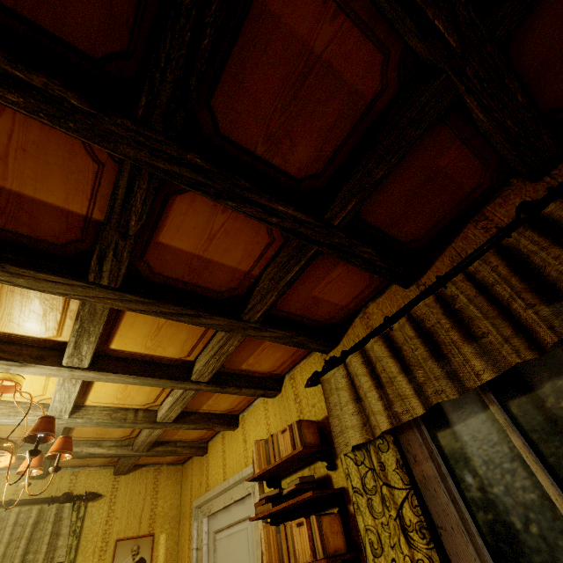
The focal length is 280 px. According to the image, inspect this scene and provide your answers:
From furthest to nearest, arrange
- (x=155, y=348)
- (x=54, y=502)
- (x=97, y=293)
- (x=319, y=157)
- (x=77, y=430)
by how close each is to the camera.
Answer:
(x=54, y=502) > (x=77, y=430) > (x=155, y=348) > (x=97, y=293) > (x=319, y=157)

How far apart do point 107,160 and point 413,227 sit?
63.0 inches

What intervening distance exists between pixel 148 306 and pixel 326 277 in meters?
1.10

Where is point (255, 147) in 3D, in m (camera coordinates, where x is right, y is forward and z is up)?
(-0.11, 1.20, 0.57)

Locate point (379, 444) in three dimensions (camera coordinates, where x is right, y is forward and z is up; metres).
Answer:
(0.54, 1.56, -0.90)

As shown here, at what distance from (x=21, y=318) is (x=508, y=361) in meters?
2.49

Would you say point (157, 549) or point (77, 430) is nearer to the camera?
point (77, 430)

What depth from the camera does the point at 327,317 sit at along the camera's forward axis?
7.14 ft

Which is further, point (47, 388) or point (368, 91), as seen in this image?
point (47, 388)

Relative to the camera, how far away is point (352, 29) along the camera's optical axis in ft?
3.23

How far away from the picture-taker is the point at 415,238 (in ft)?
5.76

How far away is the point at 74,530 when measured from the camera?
3023mm

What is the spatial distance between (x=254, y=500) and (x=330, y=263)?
2.30 meters

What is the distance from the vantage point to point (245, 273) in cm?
170

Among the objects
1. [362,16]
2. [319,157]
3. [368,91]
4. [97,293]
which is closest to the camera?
[362,16]

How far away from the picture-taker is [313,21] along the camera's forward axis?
0.95m

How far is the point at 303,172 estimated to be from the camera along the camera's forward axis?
1.32 metres

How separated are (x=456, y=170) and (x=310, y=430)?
1886 mm

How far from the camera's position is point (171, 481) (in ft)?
12.8

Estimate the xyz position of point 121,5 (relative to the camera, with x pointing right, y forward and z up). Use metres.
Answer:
(-0.48, 0.85, 0.83)

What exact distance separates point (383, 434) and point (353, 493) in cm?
38

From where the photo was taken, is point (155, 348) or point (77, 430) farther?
point (77, 430)

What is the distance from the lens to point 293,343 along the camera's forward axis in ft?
6.97
